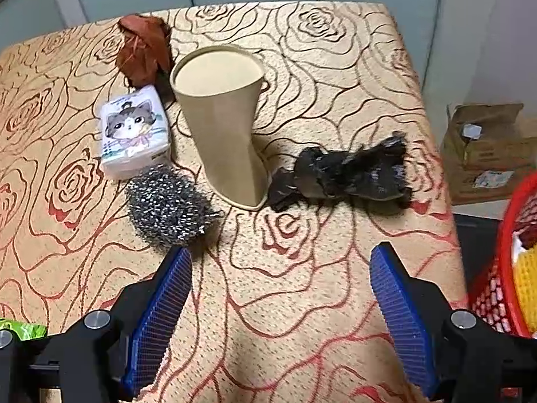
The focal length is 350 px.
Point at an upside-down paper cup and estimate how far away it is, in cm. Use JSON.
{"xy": [226, 126], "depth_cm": 18.6}
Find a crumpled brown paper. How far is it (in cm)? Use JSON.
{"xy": [144, 52], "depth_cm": 25.7}
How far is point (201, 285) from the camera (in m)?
0.197
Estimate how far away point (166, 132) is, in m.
0.253
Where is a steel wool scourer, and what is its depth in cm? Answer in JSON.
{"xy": [167, 209], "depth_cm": 18.9}
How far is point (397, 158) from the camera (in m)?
0.202
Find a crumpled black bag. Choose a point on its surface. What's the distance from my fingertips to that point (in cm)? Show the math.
Where the fingertips would meet: pixel (283, 261), depth ≈ 12.9 cm
Crumpled black bag: pixel (344, 173), depth ≈ 20.0 cm
Ahead = object depth − fingertip depth = 20.0 − 12.9 = 7.1 cm
Right of the fingertips ≈ 3.5 cm
Down from the fingertips ≈ -3.1 cm
Distance = √(ahead² + right² + down²) = √(7.1² + 3.5² + (-3.1)²) = 8.5 cm
